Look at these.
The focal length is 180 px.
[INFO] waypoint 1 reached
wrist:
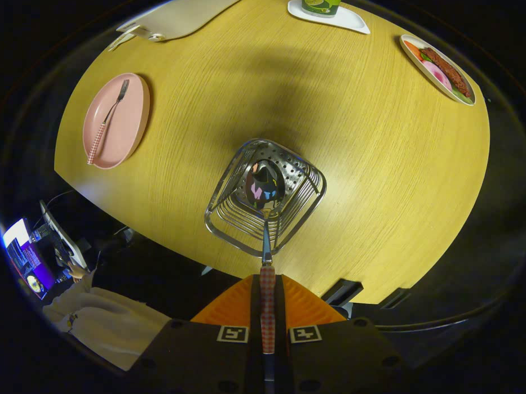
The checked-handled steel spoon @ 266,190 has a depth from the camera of 8 in.
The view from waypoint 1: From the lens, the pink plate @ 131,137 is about 10 in away.
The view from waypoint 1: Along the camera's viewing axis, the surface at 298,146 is 9 in out.
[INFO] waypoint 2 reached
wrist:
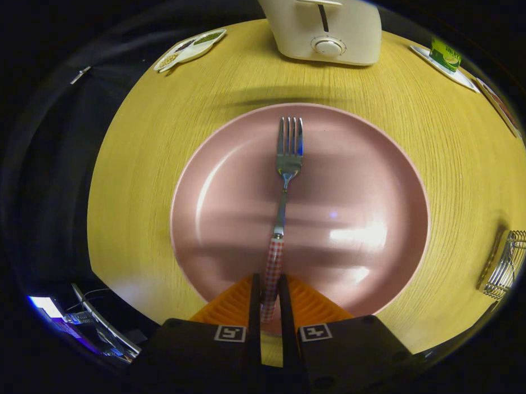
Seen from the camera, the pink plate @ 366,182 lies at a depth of 5 in.
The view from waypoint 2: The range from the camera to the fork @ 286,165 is 6 in.
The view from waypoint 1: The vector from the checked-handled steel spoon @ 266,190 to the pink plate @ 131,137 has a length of 10 in.
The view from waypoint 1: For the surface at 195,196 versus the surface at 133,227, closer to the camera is the surface at 195,196.
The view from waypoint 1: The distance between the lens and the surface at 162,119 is 9 in.
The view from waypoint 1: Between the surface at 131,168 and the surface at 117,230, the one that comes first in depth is the surface at 131,168.
